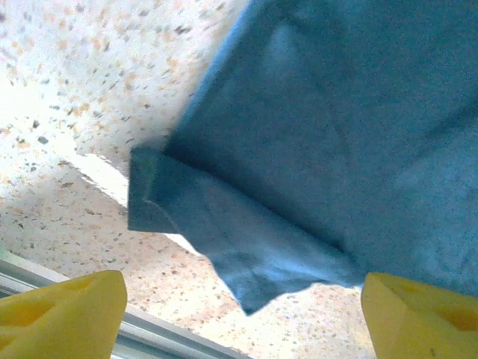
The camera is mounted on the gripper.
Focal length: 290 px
Is the blue cloth located at (317,161) inside 50 mm of the manipulator's finger tips?
No.
